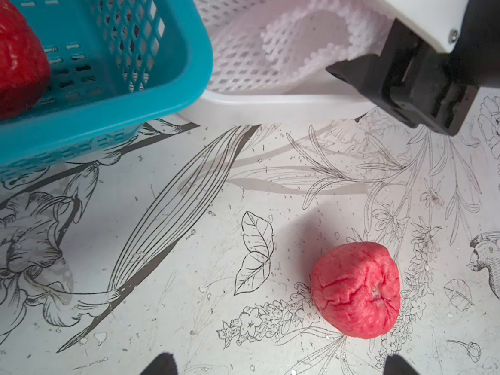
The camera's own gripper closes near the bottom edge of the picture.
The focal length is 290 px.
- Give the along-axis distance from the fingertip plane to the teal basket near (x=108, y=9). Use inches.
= 6.9
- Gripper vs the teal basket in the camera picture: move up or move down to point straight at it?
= up
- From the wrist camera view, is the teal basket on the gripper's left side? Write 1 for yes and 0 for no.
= 1
